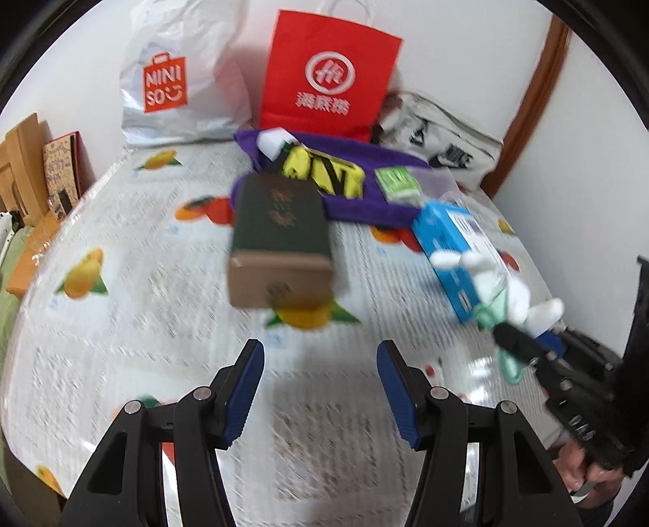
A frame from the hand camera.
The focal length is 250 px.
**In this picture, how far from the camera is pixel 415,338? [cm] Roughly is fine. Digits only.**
23

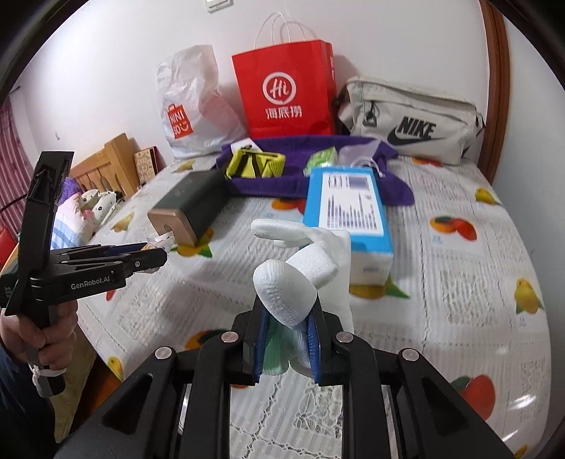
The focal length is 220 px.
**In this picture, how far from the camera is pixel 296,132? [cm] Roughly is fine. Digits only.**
51

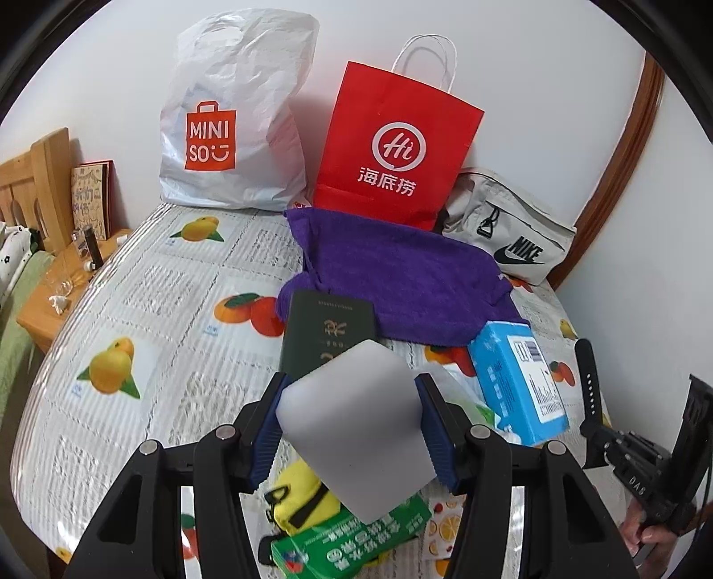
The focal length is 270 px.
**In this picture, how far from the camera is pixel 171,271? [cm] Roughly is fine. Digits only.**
29

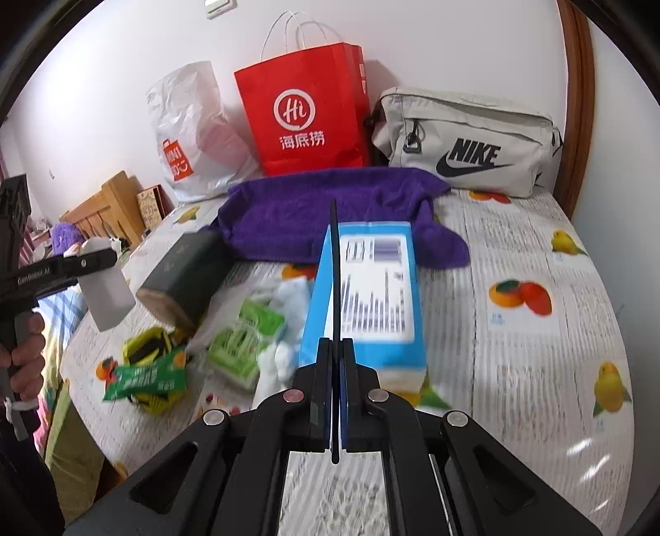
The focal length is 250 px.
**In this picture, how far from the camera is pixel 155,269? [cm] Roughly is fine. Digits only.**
27

